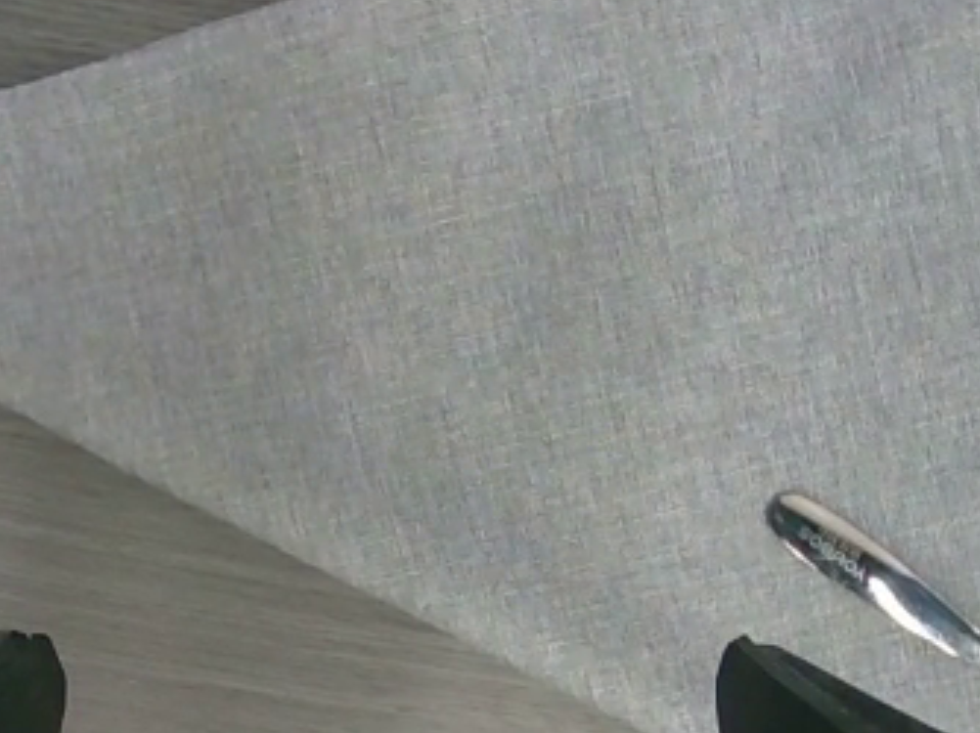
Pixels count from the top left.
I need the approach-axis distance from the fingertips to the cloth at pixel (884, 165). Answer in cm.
roughly 16.0cm
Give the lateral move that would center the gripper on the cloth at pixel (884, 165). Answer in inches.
right 4.6in
